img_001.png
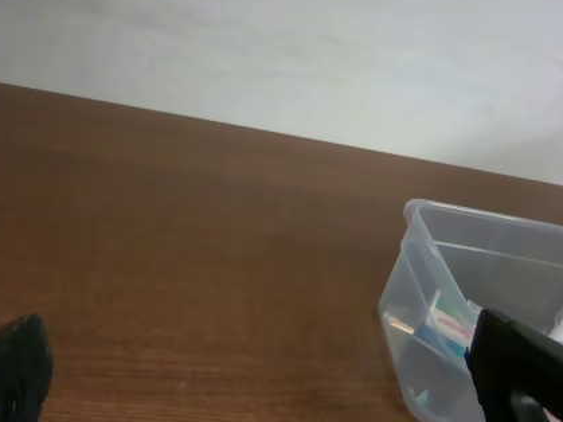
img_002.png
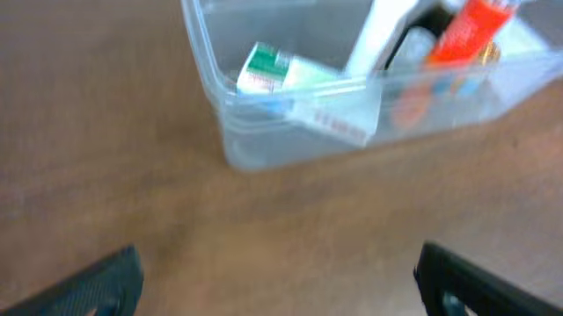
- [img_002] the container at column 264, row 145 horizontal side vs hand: left
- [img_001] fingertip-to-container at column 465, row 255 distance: 301 mm
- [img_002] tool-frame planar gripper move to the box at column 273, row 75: left by 8 mm, up by 30 mm
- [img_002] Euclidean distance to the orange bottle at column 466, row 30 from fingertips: 197 mm
